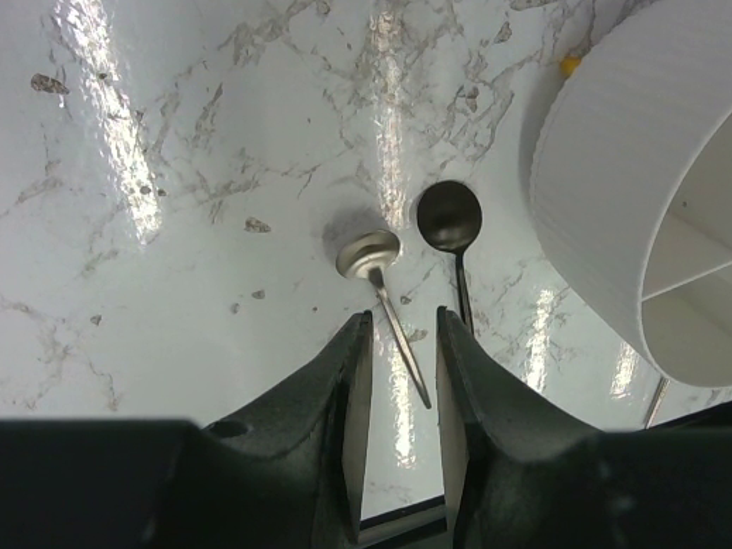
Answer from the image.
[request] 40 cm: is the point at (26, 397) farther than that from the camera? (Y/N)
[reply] N
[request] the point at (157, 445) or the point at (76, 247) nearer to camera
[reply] point at (157, 445)
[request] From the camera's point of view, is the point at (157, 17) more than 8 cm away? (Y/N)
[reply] Y
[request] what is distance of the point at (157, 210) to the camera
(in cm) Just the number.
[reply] 21.7
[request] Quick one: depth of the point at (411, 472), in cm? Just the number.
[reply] 34.5
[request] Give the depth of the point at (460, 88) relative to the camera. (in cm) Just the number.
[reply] 22.3
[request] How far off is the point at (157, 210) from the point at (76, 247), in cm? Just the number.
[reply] 3.3
